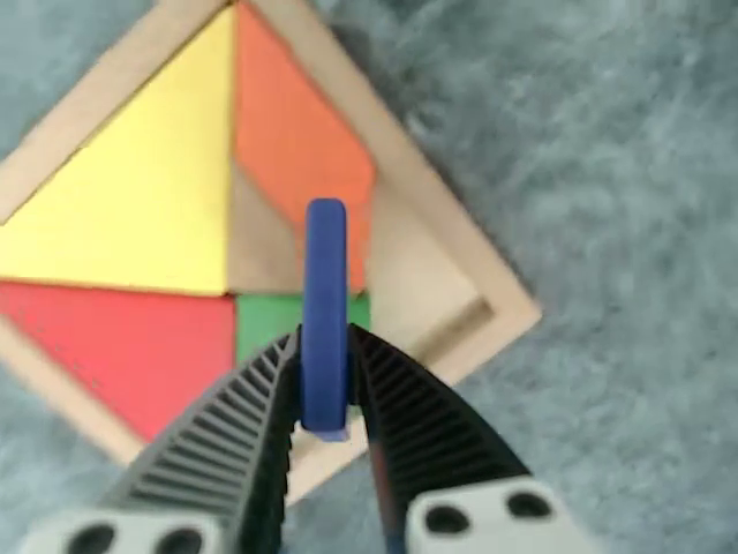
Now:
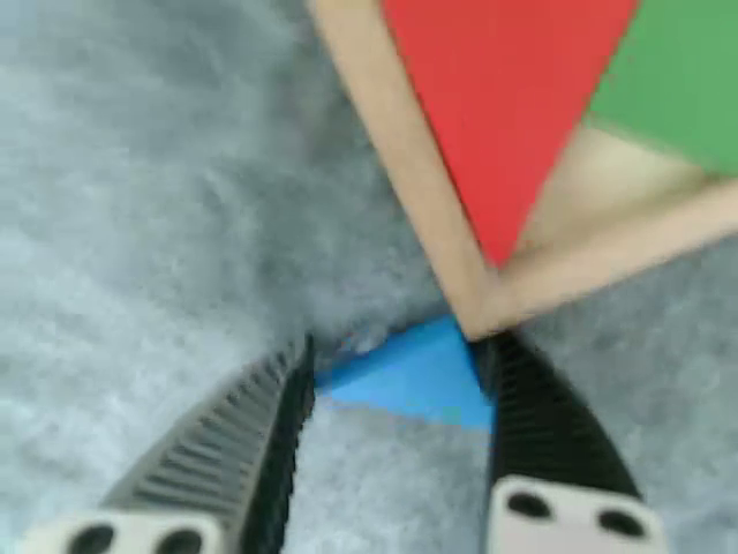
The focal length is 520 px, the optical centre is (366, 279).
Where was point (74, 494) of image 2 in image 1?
out of view
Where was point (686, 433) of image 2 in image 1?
out of view
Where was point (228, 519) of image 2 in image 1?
on the gripper
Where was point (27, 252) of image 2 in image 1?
out of view
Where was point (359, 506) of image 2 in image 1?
out of view
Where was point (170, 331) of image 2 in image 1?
out of view
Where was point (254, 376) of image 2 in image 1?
on the gripper
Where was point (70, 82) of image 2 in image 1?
out of view
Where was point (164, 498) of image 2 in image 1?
on the gripper
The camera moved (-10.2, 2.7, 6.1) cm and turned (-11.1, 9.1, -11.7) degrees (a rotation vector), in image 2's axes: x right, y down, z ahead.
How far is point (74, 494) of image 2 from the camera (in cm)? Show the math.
Same point in image 1: out of view, so can't triangulate
Depth by eye ~ 13.4 cm
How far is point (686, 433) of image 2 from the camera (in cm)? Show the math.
Same point in image 1: out of view, so can't triangulate
Depth by eye ~ 13.9 cm
